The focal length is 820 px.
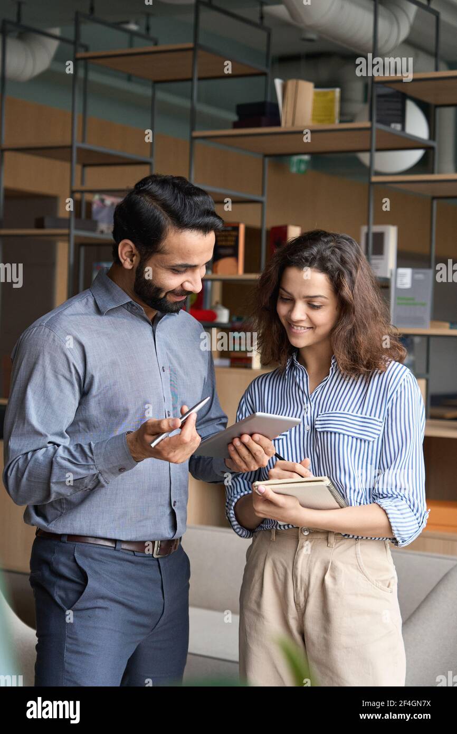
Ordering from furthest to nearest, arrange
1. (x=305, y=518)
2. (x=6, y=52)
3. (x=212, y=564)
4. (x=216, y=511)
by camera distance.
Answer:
1. (x=6, y=52)
2. (x=216, y=511)
3. (x=212, y=564)
4. (x=305, y=518)

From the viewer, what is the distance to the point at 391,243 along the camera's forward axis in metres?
3.76

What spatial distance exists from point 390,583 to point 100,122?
21.4ft

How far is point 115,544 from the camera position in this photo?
1539 mm

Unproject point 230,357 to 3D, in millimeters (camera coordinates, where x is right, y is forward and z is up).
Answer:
(12, 4039, 45)

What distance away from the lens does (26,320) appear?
7.37 metres

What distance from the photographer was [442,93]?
3852mm

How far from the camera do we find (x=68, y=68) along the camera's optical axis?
4.23 m

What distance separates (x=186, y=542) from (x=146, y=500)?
169 centimetres

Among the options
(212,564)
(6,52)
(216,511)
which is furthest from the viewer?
(6,52)

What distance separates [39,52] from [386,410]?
15.3 ft

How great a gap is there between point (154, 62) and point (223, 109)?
3515 mm

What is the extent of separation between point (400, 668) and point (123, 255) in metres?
0.93

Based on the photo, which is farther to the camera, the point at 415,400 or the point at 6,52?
the point at 6,52

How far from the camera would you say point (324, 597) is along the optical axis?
1476 millimetres

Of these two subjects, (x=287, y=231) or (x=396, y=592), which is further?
(x=287, y=231)

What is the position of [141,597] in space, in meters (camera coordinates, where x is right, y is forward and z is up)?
(-0.16, 1.56, -0.44)

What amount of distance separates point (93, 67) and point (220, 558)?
4.73 meters

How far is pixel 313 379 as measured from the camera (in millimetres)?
1630

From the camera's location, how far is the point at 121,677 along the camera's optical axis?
1567 millimetres

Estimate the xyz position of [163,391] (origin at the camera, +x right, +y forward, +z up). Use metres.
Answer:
(-0.13, 1.65, -0.05)

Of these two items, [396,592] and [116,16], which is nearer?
[396,592]

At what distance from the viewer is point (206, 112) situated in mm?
7941
